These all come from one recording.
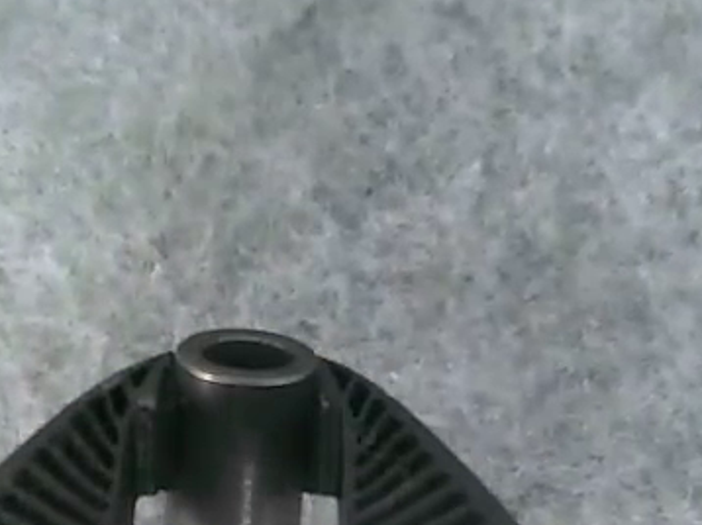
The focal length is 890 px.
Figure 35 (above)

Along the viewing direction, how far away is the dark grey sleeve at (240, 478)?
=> approximately 114 mm
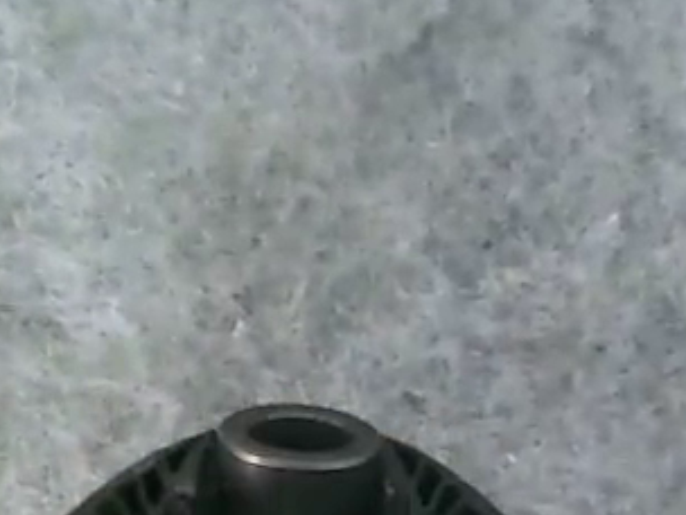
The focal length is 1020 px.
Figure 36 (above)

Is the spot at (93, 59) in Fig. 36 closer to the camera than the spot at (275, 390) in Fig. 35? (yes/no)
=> no
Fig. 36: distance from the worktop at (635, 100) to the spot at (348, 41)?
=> approximately 39 mm
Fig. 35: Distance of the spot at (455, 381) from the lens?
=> approximately 143 mm
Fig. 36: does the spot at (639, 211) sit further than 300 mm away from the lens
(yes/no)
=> no
